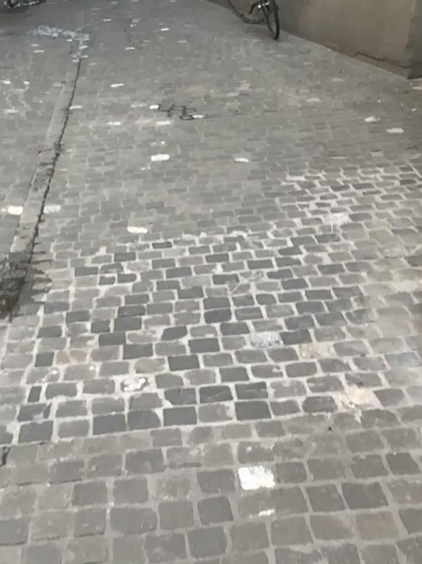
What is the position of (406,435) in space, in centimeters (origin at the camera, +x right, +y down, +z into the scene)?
(55, 43, 253)

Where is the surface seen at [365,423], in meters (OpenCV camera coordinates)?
(0.45, 0.41, 2.59)

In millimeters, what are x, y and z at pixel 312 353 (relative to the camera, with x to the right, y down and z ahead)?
(336, 236, 2967)

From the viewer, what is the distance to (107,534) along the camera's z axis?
7.25 ft

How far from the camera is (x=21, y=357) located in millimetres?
3033

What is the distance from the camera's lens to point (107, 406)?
273 centimetres

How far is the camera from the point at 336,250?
147 inches

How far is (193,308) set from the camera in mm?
3309

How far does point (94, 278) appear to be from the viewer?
11.8 feet

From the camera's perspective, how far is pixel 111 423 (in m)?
2.65

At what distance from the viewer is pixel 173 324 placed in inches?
126

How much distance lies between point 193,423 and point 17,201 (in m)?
2.22

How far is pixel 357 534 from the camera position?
2.17 metres
